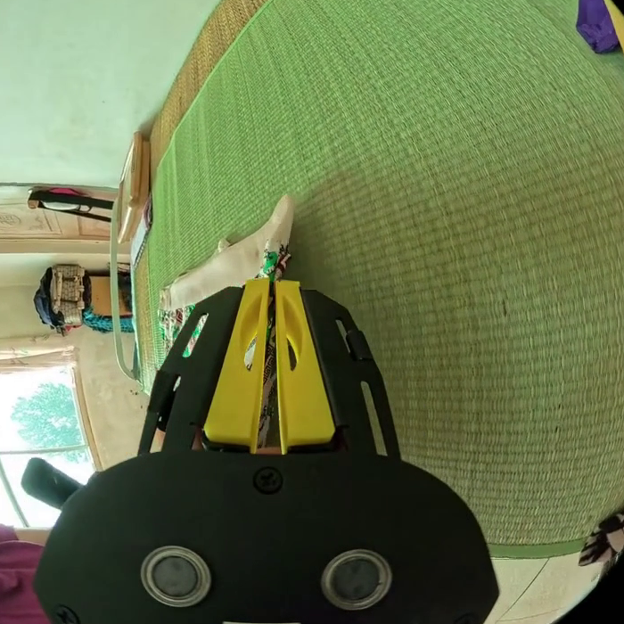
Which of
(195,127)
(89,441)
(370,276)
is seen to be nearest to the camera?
(370,276)

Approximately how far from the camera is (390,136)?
0.594 feet

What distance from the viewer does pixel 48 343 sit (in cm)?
185.6

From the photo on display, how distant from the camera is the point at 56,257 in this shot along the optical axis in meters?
1.436

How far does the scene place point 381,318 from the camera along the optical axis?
0.690ft

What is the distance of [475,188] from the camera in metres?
0.147

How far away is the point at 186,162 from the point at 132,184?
16.28 inches

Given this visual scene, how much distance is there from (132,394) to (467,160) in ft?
12.611

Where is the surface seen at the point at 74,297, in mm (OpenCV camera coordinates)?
(-2236, -87, 1658)

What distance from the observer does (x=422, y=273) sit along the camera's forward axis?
0.184 meters

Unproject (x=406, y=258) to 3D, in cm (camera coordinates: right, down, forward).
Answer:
(7.7, -4.1, 19.1)

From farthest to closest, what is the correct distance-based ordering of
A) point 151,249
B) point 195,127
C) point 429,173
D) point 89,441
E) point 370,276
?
point 89,441, point 151,249, point 195,127, point 370,276, point 429,173

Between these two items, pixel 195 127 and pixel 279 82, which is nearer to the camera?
pixel 279 82

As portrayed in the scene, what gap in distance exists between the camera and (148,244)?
2.449 ft

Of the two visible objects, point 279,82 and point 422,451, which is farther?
point 279,82

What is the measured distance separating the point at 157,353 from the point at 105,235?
1738mm

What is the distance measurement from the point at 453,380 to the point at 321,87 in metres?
0.319

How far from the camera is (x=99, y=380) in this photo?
2.396 meters

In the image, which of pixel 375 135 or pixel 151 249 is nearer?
pixel 375 135

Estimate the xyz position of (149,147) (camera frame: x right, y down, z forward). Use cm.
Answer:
(-63.5, -66.4, 71.8)

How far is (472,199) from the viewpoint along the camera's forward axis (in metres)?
0.151

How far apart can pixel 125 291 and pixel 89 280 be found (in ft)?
1.357

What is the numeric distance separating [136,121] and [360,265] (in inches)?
43.85
